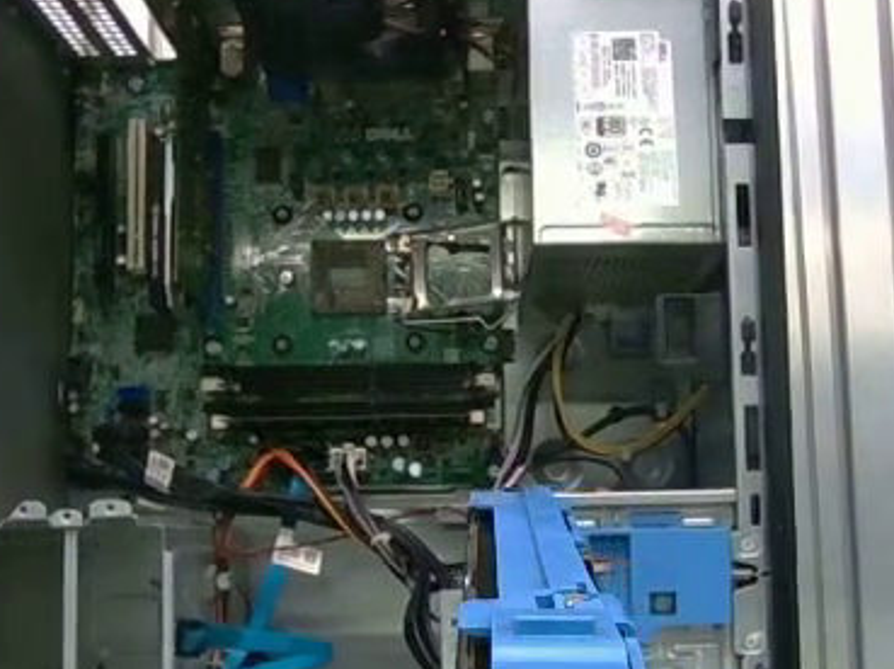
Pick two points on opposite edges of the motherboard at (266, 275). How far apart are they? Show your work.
Actual size ≈ 24.3 cm
Edges: (74, 271), (505, 281)
Size in pixels = sqrt((505 - 74)^2 + (281 - 271)^2) = 431 px
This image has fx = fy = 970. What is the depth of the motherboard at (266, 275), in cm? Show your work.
Distance = focal length * actual size / size in pixels = 970 * 24.3 / 431 = 54.7 cm
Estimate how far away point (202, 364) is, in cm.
53.2
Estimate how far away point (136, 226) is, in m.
0.529
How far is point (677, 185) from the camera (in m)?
0.404
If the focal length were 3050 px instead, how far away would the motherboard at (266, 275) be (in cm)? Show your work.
Distance = focal length * actual size / size in pixels = 3050 * 24.3 / 431 = 172.0 cm
